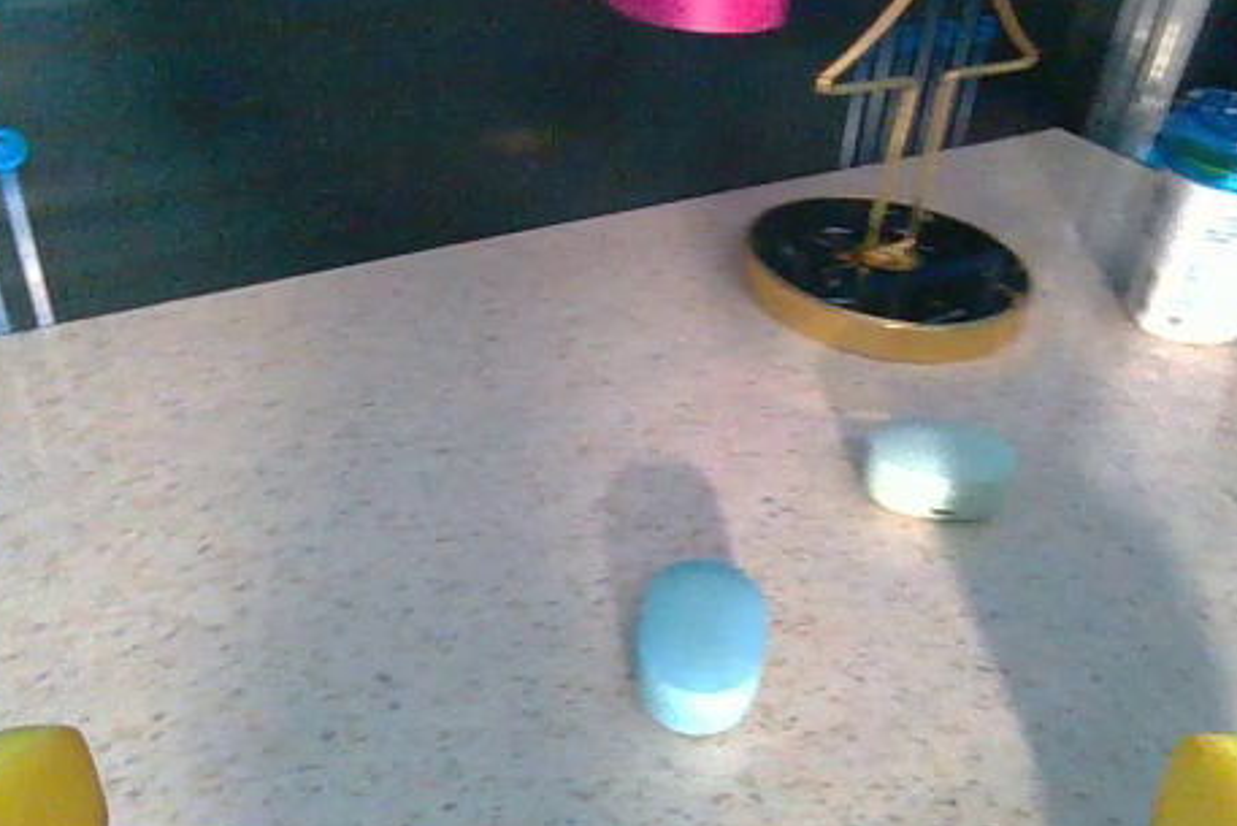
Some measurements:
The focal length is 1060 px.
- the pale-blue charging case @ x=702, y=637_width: 1.6 in
